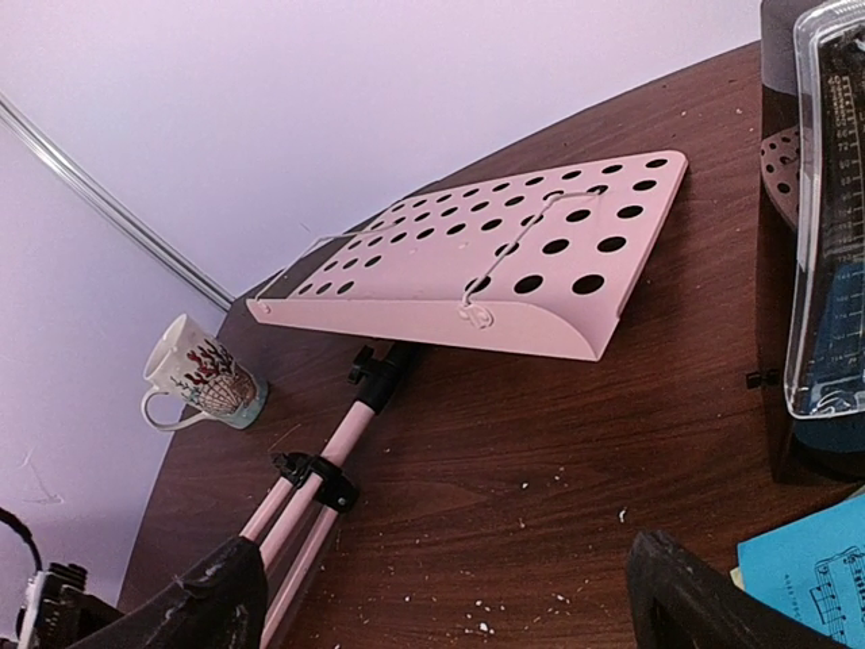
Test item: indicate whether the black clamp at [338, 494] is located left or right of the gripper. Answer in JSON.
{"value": "left"}
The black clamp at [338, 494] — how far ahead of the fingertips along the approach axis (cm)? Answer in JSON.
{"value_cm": 18.9}
